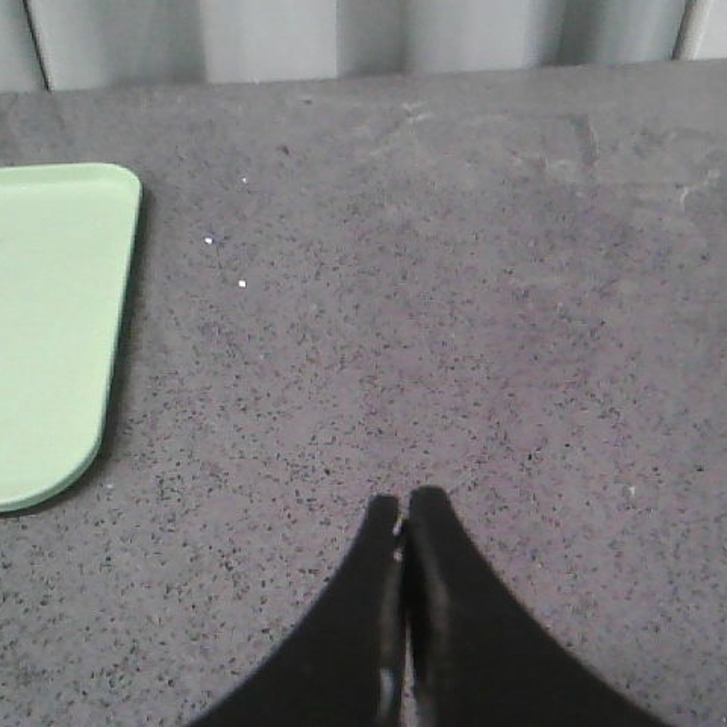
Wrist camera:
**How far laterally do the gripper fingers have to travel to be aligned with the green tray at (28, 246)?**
My estimate is 23 cm to the left.

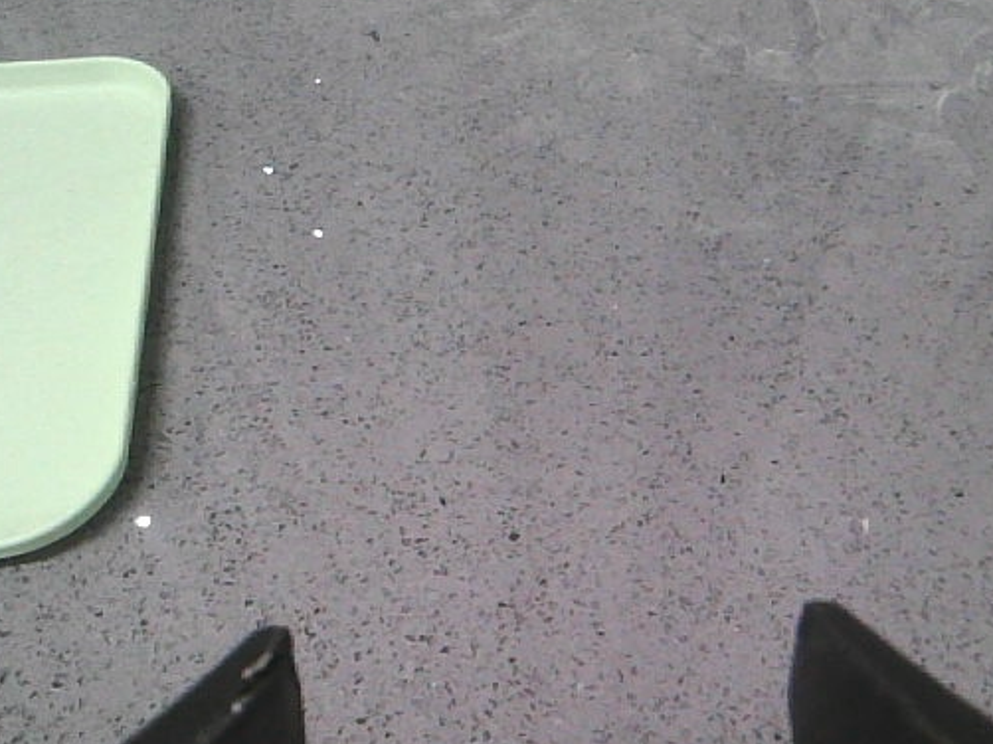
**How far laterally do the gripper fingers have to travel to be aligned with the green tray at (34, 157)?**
My estimate is 22 cm to the left.

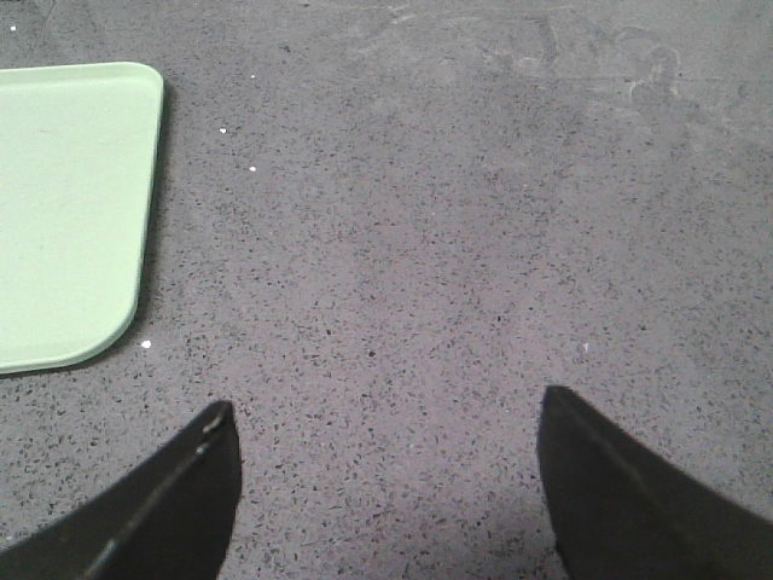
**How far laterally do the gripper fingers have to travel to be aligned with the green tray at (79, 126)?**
My estimate is 22 cm to the left.

